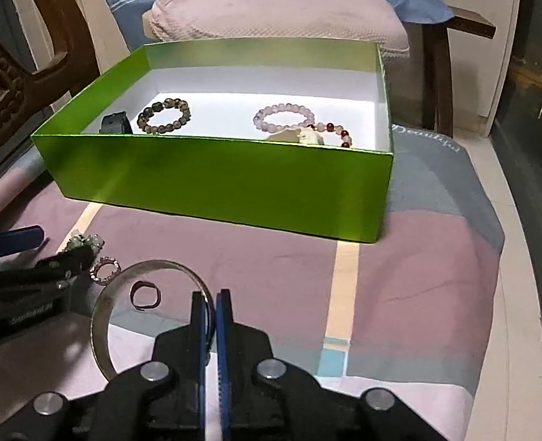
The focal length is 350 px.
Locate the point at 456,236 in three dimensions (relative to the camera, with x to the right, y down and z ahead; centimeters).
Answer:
(13.3, 1.1, 22.2)

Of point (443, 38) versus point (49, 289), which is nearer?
point (49, 289)

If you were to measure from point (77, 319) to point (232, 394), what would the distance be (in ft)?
0.545

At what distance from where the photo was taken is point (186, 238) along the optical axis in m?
0.240

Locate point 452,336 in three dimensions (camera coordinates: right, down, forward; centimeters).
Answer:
(10.8, 6.7, 17.6)

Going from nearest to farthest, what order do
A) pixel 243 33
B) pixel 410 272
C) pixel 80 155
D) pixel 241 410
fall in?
pixel 241 410 → pixel 410 272 → pixel 80 155 → pixel 243 33

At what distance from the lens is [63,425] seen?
0.180 feet

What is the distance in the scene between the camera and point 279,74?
35.7cm

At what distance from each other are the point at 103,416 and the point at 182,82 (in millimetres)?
398

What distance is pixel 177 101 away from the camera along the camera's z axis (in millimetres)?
371

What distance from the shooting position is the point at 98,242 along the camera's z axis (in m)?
0.235

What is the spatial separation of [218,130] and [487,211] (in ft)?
0.872

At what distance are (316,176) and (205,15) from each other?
339 millimetres

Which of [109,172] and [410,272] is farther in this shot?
[109,172]

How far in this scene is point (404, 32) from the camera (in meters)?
0.391

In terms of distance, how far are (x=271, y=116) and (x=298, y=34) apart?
10.5 centimetres

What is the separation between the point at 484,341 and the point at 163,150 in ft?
0.798

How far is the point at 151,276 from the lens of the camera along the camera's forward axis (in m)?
0.217

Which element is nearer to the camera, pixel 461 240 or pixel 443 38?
pixel 461 240

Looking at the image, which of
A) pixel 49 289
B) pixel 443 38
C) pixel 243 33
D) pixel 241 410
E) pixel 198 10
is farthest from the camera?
pixel 443 38

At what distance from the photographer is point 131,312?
199mm

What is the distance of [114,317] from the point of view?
19.6 centimetres

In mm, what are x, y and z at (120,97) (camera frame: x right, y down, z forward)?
(-162, -137, 341)
